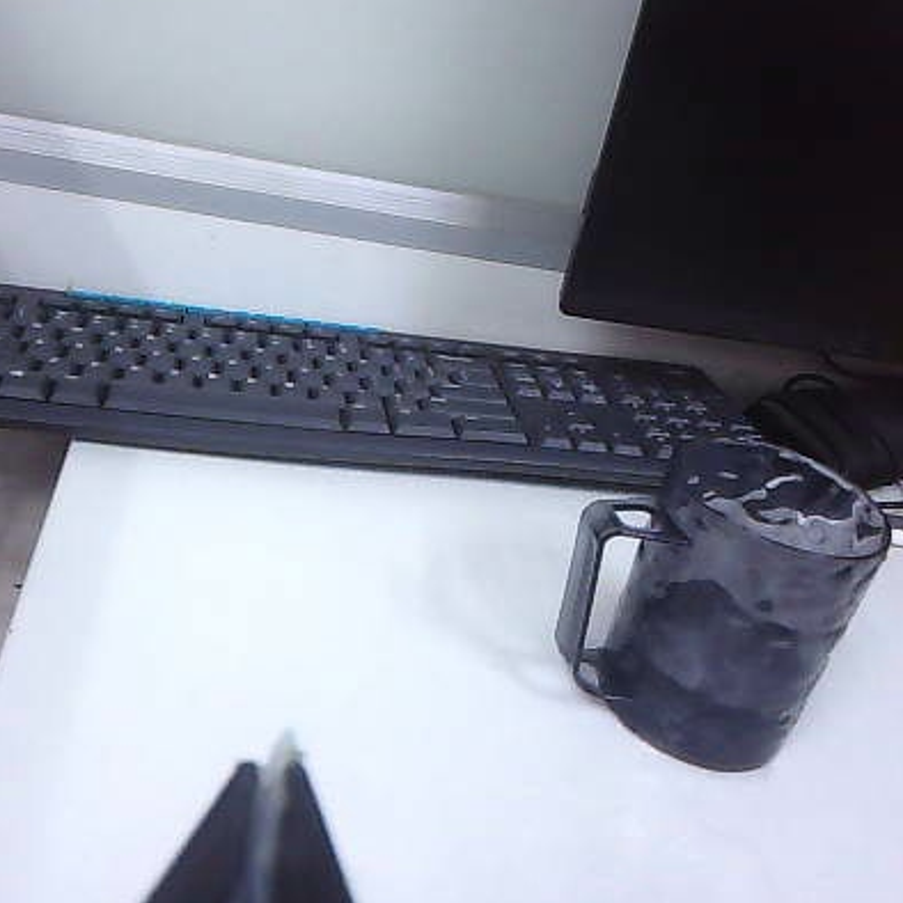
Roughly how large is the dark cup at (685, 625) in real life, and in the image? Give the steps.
Physical size ≈ 12.1 cm
Edge pixels: (631, 728), (781, 447)
Size in the image = √((781 - 631)² + (728 - 447)²) = 319 px
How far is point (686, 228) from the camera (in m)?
0.525
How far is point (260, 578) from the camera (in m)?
0.422
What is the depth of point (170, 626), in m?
0.388
